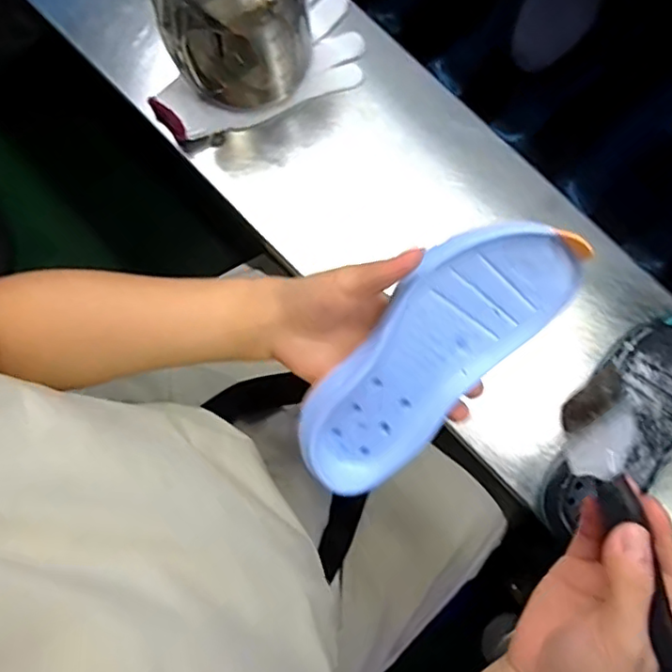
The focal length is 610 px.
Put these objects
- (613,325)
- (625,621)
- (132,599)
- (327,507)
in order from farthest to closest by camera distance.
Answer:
(613,325)
(327,507)
(625,621)
(132,599)

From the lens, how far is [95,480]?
0.818 ft

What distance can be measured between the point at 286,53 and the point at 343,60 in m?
0.094

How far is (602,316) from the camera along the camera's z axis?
576 millimetres

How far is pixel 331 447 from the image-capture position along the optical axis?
371 mm

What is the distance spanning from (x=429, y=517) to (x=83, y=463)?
376 millimetres

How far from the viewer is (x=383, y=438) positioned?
0.376 meters

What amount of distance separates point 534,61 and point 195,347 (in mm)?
498

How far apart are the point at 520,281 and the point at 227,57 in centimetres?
40.3

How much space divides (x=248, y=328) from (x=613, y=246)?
16.41 inches

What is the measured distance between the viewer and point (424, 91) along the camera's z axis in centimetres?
61.0

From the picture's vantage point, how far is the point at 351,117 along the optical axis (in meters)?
0.608

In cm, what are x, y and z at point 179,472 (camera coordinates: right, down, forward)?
(-7.6, 6.6, 30.4)

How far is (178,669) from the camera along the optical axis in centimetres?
22.1

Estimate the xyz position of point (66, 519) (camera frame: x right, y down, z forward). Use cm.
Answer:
(-9.8, 6.6, 22.7)

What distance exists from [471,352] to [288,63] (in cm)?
33.6

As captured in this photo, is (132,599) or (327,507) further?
(327,507)

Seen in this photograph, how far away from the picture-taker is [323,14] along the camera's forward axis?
61.5 cm

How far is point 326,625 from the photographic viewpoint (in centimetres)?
33.5

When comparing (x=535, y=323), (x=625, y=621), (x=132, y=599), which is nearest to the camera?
(x=132, y=599)

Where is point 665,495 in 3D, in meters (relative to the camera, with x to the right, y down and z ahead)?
(0.308, 0.148, 0.568)

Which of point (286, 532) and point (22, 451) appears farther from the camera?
point (286, 532)

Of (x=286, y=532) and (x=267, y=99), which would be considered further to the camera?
(x=267, y=99)
